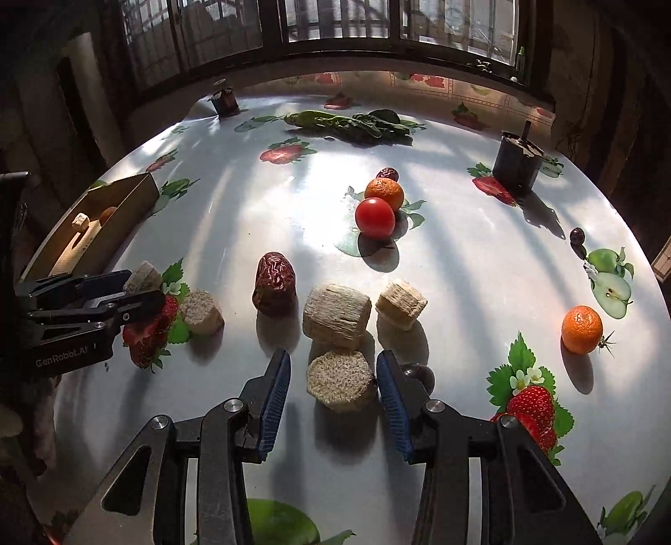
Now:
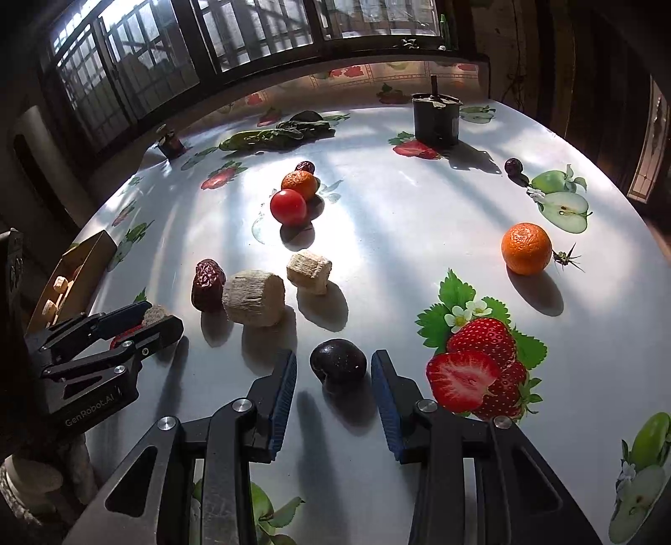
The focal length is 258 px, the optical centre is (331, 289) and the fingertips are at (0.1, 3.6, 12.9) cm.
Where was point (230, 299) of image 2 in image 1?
[317, 312]
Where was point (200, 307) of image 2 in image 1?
[262, 308]
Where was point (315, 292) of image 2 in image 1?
[403, 328]
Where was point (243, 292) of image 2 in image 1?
[336, 310]
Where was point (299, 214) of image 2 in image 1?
[387, 230]
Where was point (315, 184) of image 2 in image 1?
[401, 199]
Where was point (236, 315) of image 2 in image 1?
[317, 331]
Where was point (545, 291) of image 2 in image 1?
[583, 370]
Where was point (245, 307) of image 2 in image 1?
[335, 327]
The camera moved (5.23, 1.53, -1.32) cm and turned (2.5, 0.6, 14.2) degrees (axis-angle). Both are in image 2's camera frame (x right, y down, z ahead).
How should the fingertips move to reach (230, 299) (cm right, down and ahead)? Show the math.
Same point in image 1: (317, 312)
Lens distortion: small
Corrected for the turn = (317, 312) rotated by (-2.5, -0.6, -14.2) degrees = (322, 326)
Shift in x = 322 − 230 = 92 px
Pixels from centre = 322 − 331 = -9 px
Depth = (focal length × move right − pixels from centre × move ahead) / shift = (258 × 5.23 − (-9) × (-1.32)) / 92 = (1349.34 − 11.88) / 92 = 1337.46 / 92 = 14.5 cm
Right of the camera ≈ -6.1 cm
Down from the camera ≈ 0.6 cm
Offset = (right, down, depth) − fingertips = (-6.1, 0.6, 14.5) − (0.1, 3.6, 12.9) = (-6.2, -3.0, 1.6) cm
Is that point where the fingertips would close? no
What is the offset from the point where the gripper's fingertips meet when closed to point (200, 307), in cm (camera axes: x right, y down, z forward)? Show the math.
Same point in image 1: (262, 308)
Lens distortion: too large to triangulate
Depth by eye ≈ 15.8 cm
Right of the camera ≈ -8.9 cm
Down from the camera ≈ 1.2 cm
Offset = (right, down, depth) − fingertips = (-8.9, 1.2, 15.8) − (0.1, 3.6, 12.9) = (-9.0, -2.4, 2.9) cm
Is that point where the fingertips would close? no
